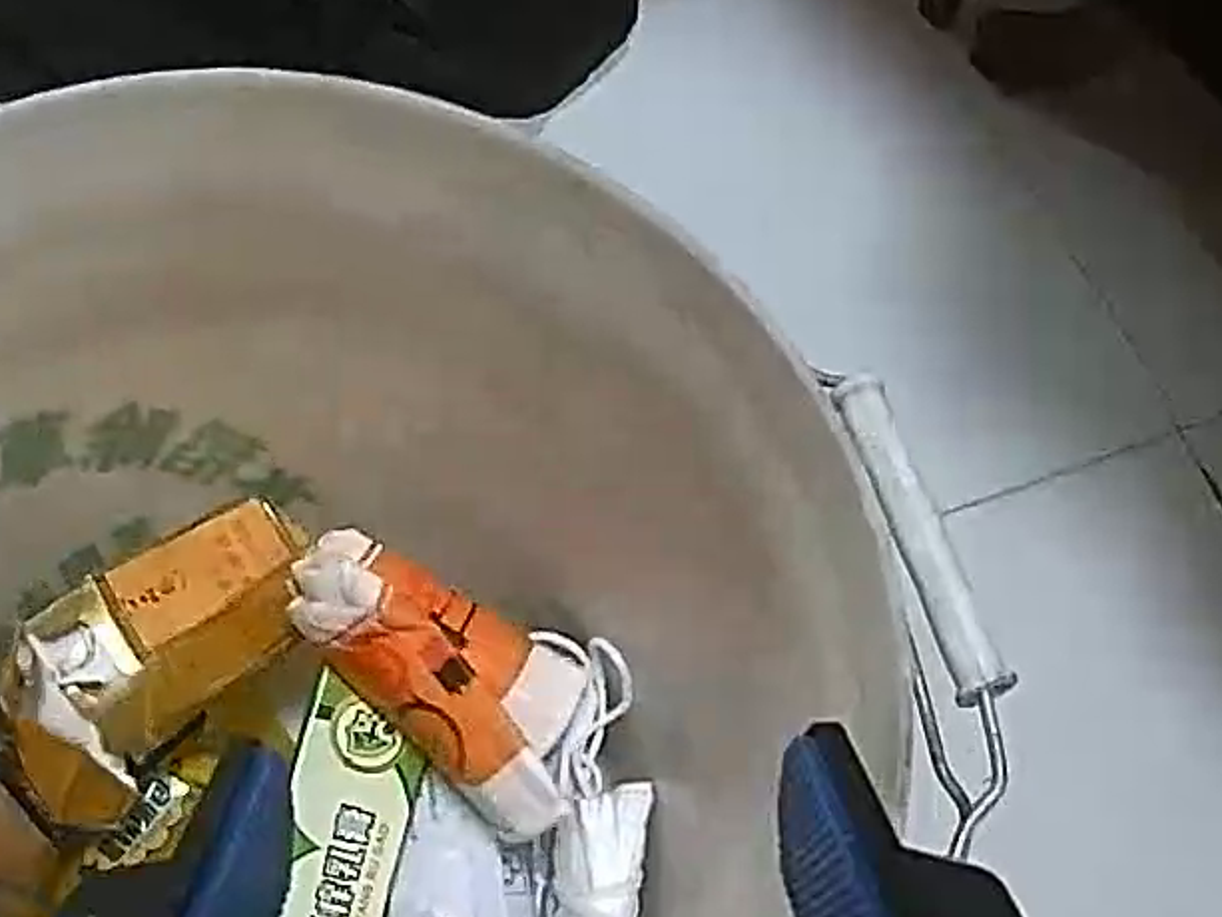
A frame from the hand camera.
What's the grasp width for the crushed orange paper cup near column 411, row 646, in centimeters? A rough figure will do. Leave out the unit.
4
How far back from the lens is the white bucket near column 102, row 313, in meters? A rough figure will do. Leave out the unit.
0.28
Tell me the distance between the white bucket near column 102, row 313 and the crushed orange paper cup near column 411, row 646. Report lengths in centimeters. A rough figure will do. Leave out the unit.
12
